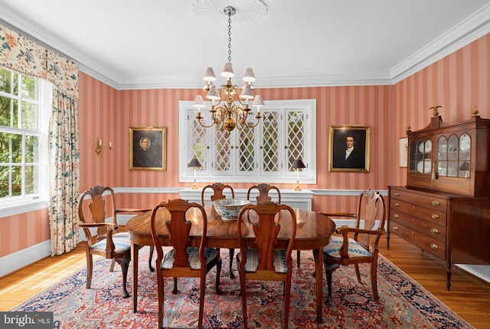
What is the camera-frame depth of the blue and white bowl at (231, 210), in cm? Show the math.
Opposite edges: (212, 202), (250, 202)
Real size parallel to the image plane ≈ 36.9 cm
Size in the image = 250 - 212 = 38 px
Focal length ≈ 260 px
Depth = focal length × real size / size in the image = 260 × 36.9 / 38 = 252.5 cm
